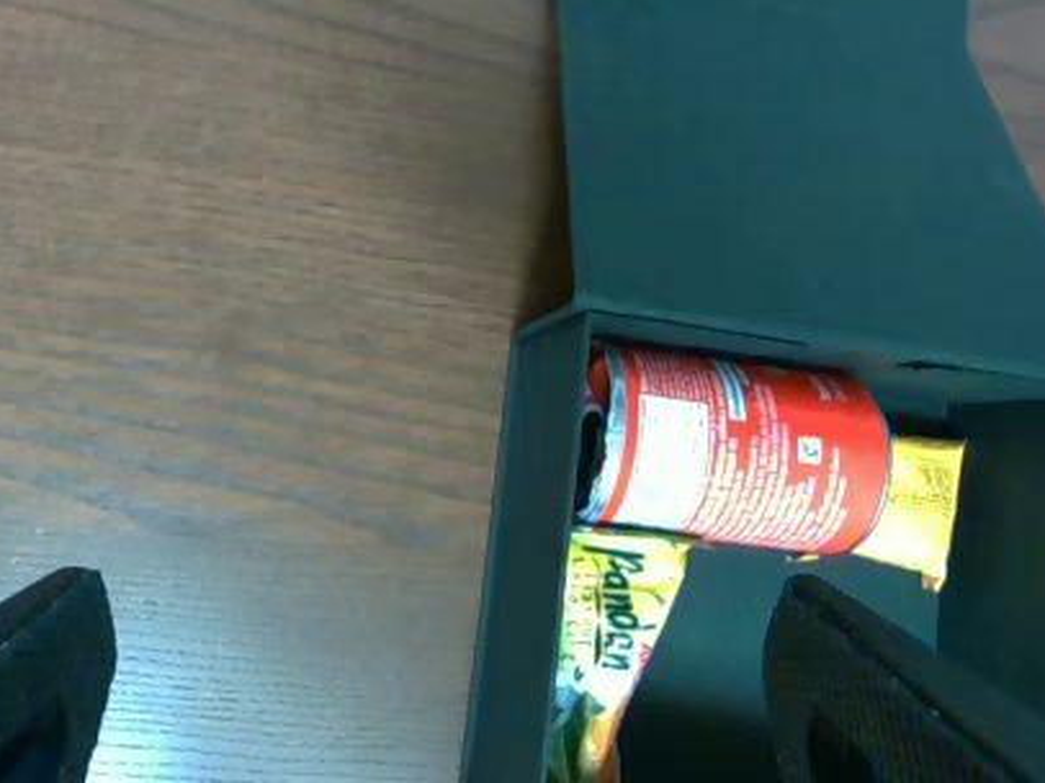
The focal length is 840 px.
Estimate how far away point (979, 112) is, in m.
0.358
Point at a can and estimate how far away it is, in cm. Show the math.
Location: (739, 459)
Edge pixels: (725, 540), (746, 364)
Size in the image = √((746 − 725)² + (540 − 364)²) = 177 px
Actual size ≈ 6.0 cm
Depth = focal length × actual size / size in the image = 840 × 6.0 / 177 = 28.5 cm
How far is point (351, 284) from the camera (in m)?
0.333
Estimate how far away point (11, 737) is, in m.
0.076
